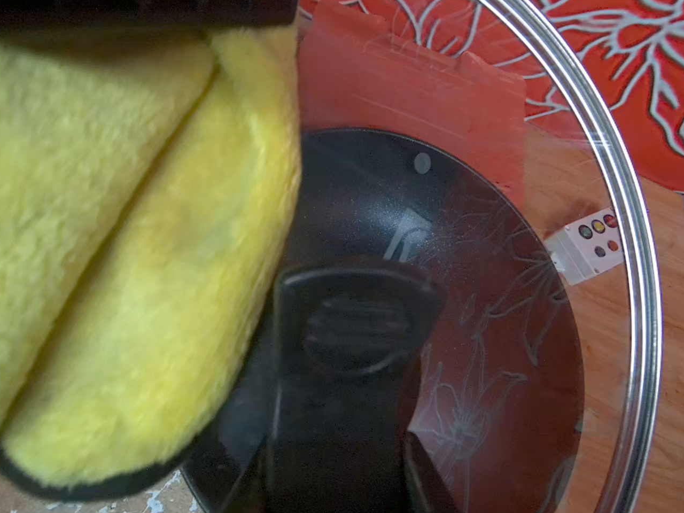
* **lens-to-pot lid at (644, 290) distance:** 16.6 centimeters
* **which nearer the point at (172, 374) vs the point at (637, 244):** the point at (172, 374)
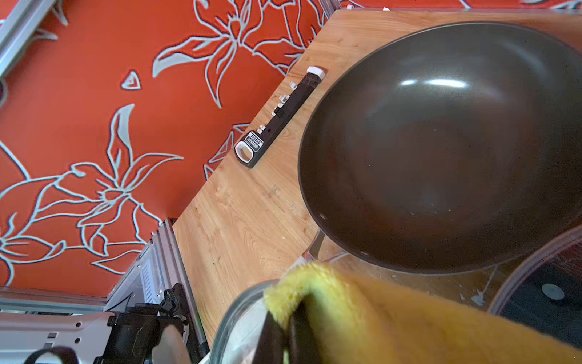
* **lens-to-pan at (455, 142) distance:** 33.0 centimeters
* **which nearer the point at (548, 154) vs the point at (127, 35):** the point at (548, 154)
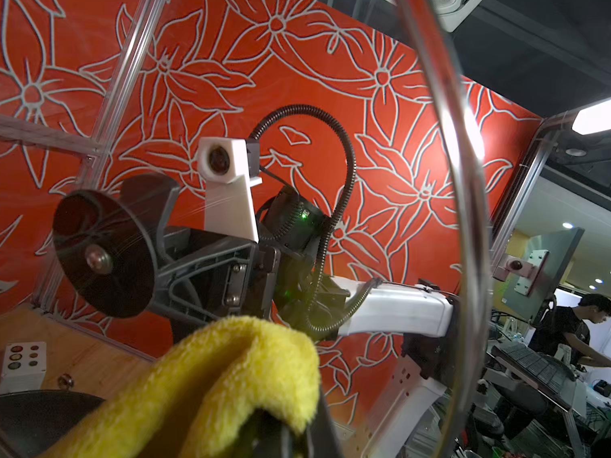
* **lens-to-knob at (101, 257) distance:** 12.6 centimeters
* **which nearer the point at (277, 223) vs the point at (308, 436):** the point at (308, 436)
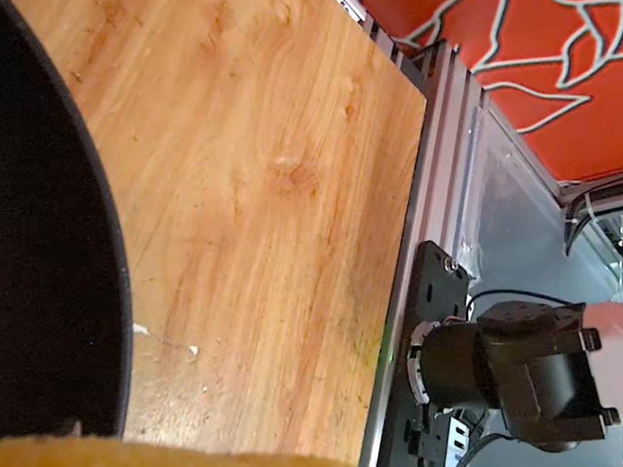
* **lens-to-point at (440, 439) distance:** 43.0 centimeters
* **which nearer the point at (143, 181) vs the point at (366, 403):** the point at (143, 181)
